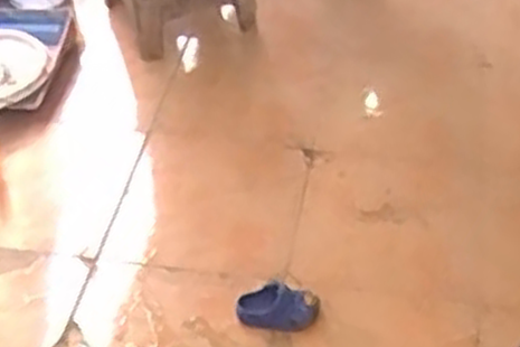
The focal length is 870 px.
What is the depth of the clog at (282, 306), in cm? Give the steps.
Edges: (236, 301), (319, 312)
Actual span ≈ 16.4 cm
Apparent span = √((319 − 236)² + (312 − 301)²) = 84 px
Distance = focal length × actual span / apparent span = 870 × 16.4 / 84 = 169.9 cm
